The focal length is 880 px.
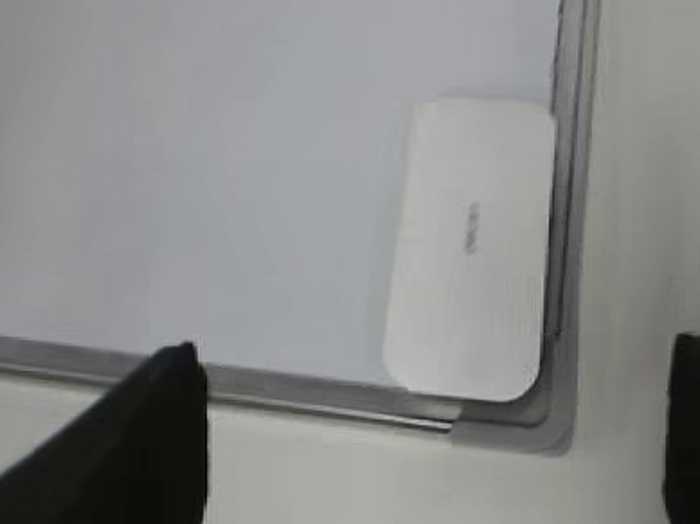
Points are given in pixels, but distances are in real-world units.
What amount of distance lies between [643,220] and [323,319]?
147 mm

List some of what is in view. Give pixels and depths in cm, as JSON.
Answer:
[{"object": "eraser", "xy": [470, 247], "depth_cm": 36.6}]

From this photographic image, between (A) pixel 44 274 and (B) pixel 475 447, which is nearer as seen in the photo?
(B) pixel 475 447

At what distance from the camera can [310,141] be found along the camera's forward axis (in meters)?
0.421

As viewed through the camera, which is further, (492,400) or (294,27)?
(294,27)

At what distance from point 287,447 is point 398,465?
1.90 inches

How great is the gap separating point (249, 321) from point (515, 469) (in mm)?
132

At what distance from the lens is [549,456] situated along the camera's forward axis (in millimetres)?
355

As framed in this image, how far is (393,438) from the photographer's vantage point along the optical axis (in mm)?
372

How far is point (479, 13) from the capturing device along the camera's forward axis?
0.425m

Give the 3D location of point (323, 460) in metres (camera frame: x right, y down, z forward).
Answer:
(-0.011, 0.082, 0.376)

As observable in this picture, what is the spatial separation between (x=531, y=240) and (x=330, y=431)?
117 millimetres

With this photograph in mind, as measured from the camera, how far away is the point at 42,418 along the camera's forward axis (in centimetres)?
40.8

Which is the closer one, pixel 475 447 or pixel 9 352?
pixel 475 447

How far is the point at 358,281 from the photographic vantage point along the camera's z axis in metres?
0.393

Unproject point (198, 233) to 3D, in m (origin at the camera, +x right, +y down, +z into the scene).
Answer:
(-0.069, -0.014, 0.417)

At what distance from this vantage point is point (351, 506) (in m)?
0.368

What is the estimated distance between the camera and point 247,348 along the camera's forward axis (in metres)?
0.394
